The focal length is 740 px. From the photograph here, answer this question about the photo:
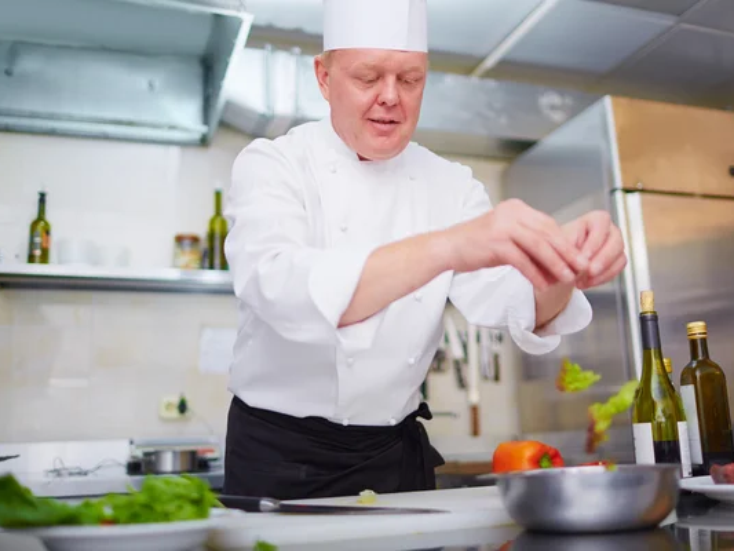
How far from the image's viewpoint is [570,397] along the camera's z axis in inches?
115

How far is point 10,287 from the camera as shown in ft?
8.71

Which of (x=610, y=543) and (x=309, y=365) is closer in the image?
(x=610, y=543)

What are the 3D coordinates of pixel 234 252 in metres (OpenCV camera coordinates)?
(-0.20, -0.03, 1.11)

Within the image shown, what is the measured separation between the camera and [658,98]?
3559 millimetres

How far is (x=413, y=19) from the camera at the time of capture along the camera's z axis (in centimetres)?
133

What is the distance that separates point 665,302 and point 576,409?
21.5 inches

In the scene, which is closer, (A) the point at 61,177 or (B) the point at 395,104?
(B) the point at 395,104

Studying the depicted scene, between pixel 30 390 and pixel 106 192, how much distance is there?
78cm

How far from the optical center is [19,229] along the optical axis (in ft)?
8.87

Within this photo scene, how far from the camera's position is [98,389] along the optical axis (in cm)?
271

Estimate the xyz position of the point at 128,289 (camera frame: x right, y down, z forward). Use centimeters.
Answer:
(-89, 5, 279)

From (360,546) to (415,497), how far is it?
34cm

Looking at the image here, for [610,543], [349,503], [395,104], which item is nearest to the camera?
[610,543]

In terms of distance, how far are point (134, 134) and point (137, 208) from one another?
0.28m

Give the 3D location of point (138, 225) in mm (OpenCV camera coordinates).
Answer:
(-877, -193, 2848)

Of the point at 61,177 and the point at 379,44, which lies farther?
the point at 61,177

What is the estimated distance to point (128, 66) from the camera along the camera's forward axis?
8.82ft

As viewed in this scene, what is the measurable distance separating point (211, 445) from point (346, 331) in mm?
1803

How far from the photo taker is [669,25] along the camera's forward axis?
2877 mm

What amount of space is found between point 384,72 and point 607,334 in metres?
1.71

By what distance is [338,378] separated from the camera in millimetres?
1257

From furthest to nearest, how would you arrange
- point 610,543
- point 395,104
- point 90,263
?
1. point 90,263
2. point 395,104
3. point 610,543
